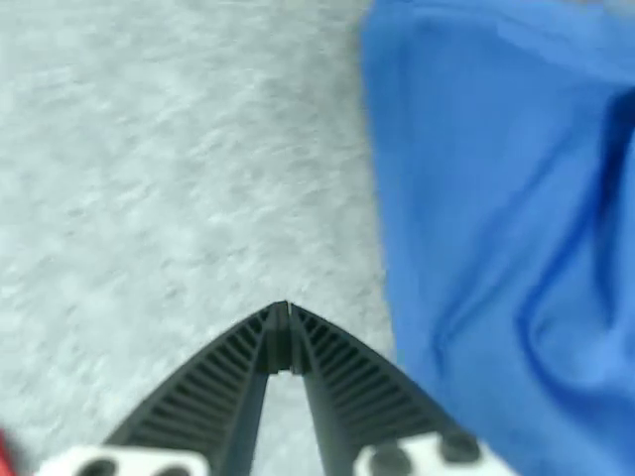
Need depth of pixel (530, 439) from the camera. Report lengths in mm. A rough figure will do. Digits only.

212

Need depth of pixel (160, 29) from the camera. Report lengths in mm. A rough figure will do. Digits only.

222

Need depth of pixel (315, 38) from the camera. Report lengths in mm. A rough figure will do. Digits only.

214

